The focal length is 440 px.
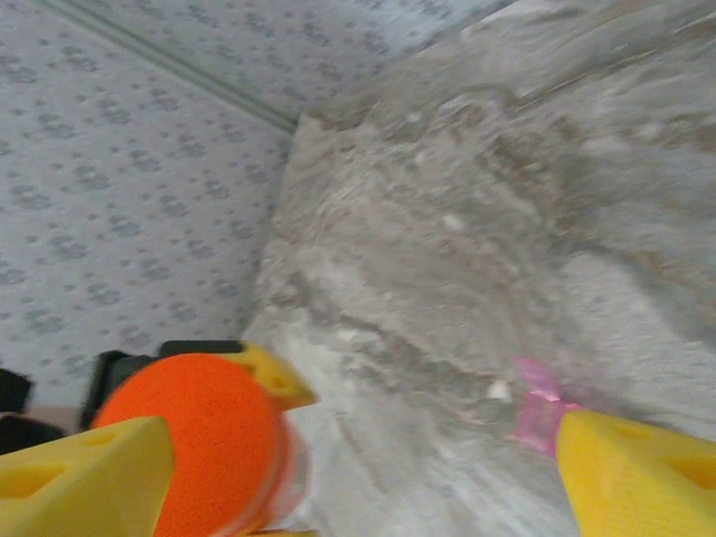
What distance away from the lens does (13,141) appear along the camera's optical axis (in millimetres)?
630

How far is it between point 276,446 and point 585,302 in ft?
0.943

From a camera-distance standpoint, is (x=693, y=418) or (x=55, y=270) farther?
(x=55, y=270)

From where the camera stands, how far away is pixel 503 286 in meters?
0.392

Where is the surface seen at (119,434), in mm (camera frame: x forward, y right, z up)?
(81, -45, -31)

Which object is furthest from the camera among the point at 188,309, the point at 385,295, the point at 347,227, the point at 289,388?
the point at 188,309

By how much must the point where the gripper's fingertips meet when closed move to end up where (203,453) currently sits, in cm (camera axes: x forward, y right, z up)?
(2.5, -4.4, -1.5)

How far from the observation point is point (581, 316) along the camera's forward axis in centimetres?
33.2

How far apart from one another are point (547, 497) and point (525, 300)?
151 millimetres

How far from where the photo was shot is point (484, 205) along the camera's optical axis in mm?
434

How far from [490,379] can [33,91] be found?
2.454 ft

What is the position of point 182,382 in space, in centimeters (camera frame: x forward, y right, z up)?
(12.7, -5.2, -3.3)

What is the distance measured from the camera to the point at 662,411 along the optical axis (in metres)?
0.276

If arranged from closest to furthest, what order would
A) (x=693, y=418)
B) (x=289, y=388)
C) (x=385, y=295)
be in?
(x=289, y=388), (x=693, y=418), (x=385, y=295)

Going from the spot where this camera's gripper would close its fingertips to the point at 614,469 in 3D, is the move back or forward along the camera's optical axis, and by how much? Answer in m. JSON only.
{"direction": "back", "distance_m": 0.019}

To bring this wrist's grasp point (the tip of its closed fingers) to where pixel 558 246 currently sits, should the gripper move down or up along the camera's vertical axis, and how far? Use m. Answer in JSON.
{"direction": "up", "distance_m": 0.054}

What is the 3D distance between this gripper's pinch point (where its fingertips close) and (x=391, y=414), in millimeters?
382

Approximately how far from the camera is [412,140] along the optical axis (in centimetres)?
55.2

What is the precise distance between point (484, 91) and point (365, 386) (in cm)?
35.3

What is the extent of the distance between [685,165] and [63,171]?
0.778 metres

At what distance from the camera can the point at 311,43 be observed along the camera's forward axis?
65.1 cm

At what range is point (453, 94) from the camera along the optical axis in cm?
51.4

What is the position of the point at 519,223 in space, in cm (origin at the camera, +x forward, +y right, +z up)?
(39.7, 14.6, 4.2)

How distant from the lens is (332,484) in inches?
19.46

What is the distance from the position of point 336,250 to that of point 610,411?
40.0cm

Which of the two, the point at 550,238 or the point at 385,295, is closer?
the point at 550,238

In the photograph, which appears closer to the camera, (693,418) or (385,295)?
(693,418)
